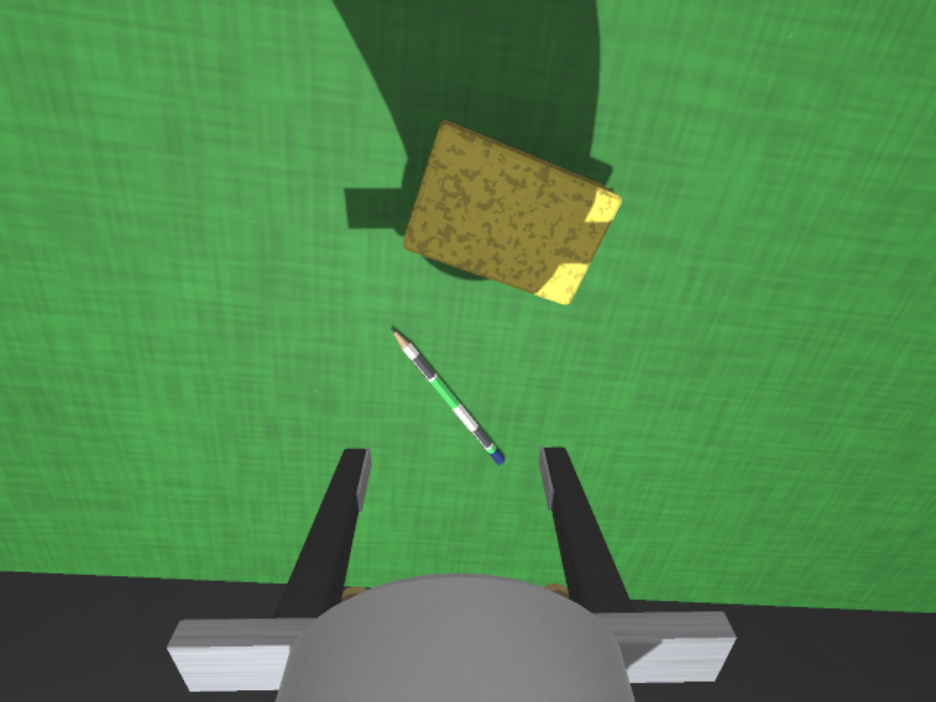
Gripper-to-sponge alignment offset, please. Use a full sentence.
Getting the TCP in line with the sponge takes 25mm right and 40mm up.
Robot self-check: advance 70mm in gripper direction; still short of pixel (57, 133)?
Yes.
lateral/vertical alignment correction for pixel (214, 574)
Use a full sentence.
For the TCP to aim directly at pixel (214, 574), the required in-plane correction is 198mm left and 256mm down.
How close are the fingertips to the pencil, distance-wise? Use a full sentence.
Measured at the fingertips, my distance to the pencil is 171mm.
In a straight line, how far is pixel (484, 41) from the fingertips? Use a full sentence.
The Euclidean distance from the gripper fingertips to pixel (484, 41) is 194mm.
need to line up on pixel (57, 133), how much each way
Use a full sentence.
Pointing the fingers straight at pixel (57, 133) calls for a shift of 193mm left and 71mm up.
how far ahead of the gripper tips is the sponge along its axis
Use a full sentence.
Moving straight along its axis, the tool tip reaches the level of the sponge after 118mm.
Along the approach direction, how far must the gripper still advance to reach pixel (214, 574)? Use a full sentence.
The forward distance from the fingertips along the gripper's axis to pixel (214, 574) is 146mm.
